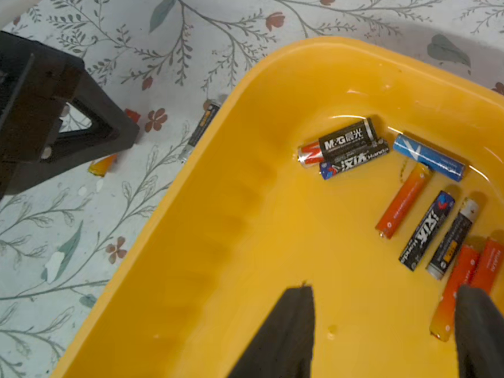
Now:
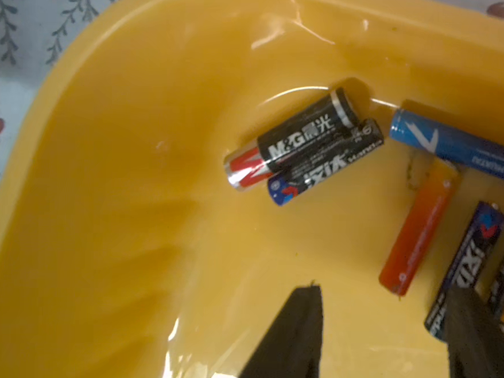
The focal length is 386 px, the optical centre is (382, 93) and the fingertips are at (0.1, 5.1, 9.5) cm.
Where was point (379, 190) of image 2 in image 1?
[383, 178]
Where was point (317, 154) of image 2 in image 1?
[351, 151]
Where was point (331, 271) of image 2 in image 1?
[347, 220]
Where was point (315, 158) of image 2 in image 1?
[349, 153]
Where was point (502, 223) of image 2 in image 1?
[451, 202]
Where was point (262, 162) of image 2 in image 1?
[319, 150]
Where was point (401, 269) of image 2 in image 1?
[388, 222]
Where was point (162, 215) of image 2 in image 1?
[260, 169]
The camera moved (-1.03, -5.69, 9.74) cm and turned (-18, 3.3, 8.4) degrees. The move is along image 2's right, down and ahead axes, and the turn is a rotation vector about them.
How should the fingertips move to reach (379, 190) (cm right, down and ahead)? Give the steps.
Match in image 1: (383, 178)
Lens distortion: small
Corrected for the turn = (383, 178) rotated by (18, -3.3, -8.4) degrees = (364, 56)
Shift in y = 56 - 190 = -134 px
Pixels from centre = 56 - 93 = -37 px
Depth = (focal length * move down - pixels from centre * move ahead) / shift = (386 * (-5.69) - (-37) * 9.74) / (-134) = (-2196.34 - (-360.38)) / (-134) = -1835.96 / (-134) = 13.7 cm
Right of the camera ~ -0.1 cm
Down from the camera ~ 3.2 cm
Offset = (right, down, depth) - fingertips = (-0.1, 3.2, 13.7) - (0.1, 5.1, 9.5) = (-0.2, -1.9, 4.2) cm
Between the fingers? no
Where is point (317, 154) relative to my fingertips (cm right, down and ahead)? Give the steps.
Match in image 1: (351, 151)
Lens distortion: small
Corrected for the turn = (351, 151) rotated by (18, -3.3, -8.4) degrees = (328, 35)
Shift in y = 35 - 154 = -119 px
Pixels from centre = 35 - 93 = -58 px
Depth = (focal length * move down - pixels from centre * move ahead) / shift = (386 * (-5.69) - (-58) * 9.74) / (-119) = (-2196.34 - (-564.92)) / (-119) = -1631.42 / (-119) = 13.7 cm
Right of the camera ~ -2.3 cm
Down from the camera ~ 2.0 cm
Offset = (right, down, depth) - fingertips = (-2.3, 2.0, 13.7) - (0.1, 5.1, 9.5) = (-2.4, -3.1, 4.2) cm
Between the fingers? no
